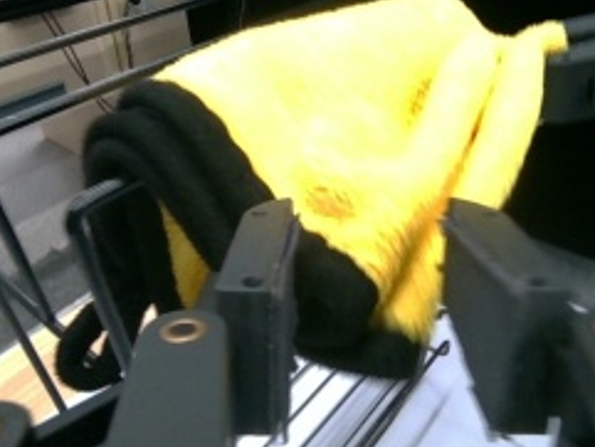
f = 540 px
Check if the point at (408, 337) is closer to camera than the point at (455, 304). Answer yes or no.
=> No
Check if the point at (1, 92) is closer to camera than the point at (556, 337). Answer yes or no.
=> No
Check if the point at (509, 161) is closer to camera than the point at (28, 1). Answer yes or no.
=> Yes
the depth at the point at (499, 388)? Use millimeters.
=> About 76 mm
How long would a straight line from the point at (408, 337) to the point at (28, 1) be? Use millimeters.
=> About 1023 mm
